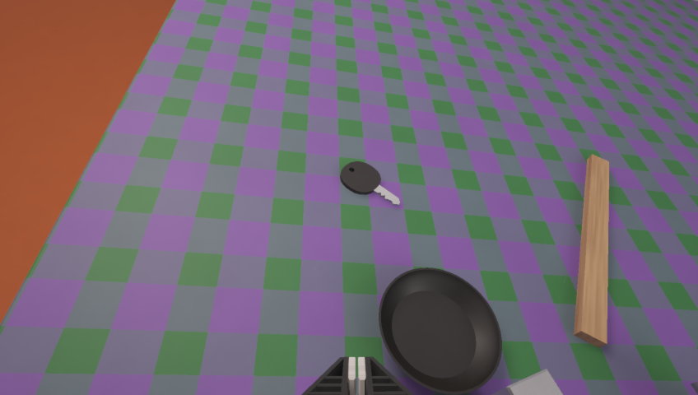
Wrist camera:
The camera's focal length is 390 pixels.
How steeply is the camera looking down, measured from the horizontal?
Roughly 49°

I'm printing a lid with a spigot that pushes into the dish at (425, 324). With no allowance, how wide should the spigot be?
Roughly 6.3 centimeters

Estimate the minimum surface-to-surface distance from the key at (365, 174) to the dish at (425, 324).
Roughly 5.4 centimeters

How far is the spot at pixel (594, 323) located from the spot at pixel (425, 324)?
Roughly 10.1 centimeters

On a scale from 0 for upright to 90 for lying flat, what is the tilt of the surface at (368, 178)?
Roughly 90°

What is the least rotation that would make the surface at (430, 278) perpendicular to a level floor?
Roughly 41°

